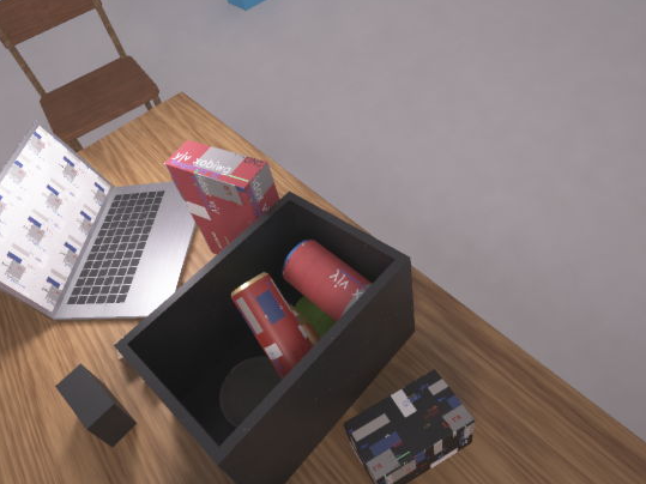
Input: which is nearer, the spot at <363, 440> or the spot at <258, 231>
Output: Between the spot at <363, 440> and the spot at <258, 231>, the one that comes first in depth is the spot at <363, 440>.
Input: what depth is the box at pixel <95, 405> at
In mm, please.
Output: The distance from the camera to the box at pixel <95, 405> comes out to 639 millimetres.
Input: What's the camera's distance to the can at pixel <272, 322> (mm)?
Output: Seen from the camera, the can at pixel <272, 322> lies at a depth of 577 millimetres.
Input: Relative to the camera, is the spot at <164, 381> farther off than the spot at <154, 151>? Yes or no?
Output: No
